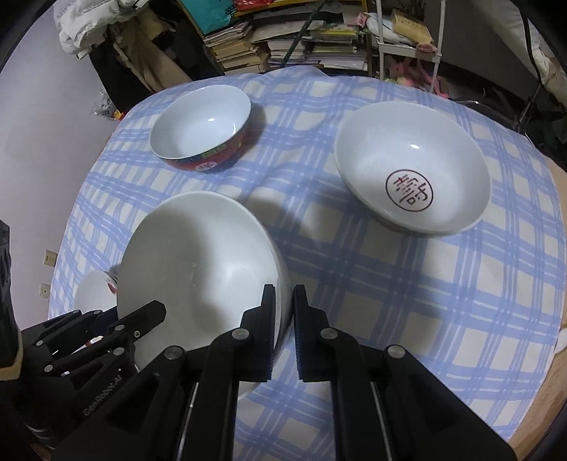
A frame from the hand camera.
How far into the scene is point (301, 326), counting from the camera?
(A) 8.5 centimetres
(B) 4.0 centimetres
(C) 1.8 centimetres
A
Of point (308, 331) and point (429, 250), which sits deeper in the scene?
(A) point (429, 250)
(B) point (308, 331)
A
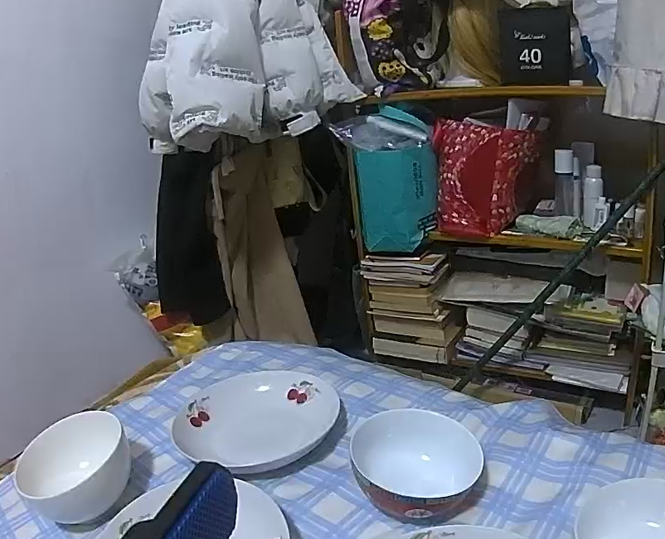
How far into the scene is point (282, 243), counting from the camera?
(A) 128.3 centimetres
(B) 348.6 centimetres
(C) 211.5 centimetres
A
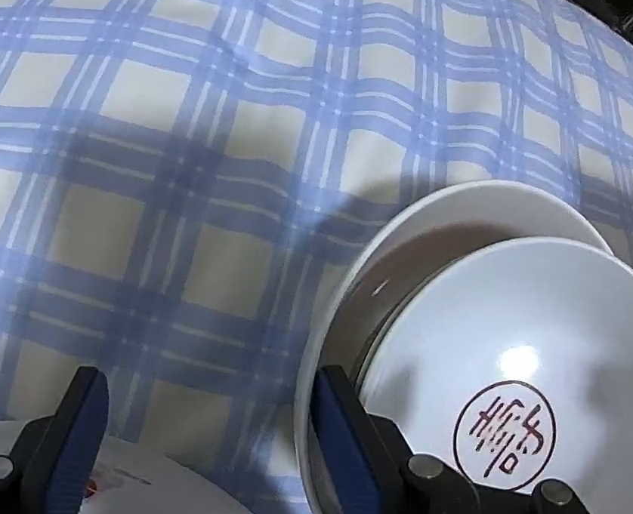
How far into the scene is point (310, 176), counting from the camera?
(A) 28.5 centimetres
(B) 18.0 centimetres
B
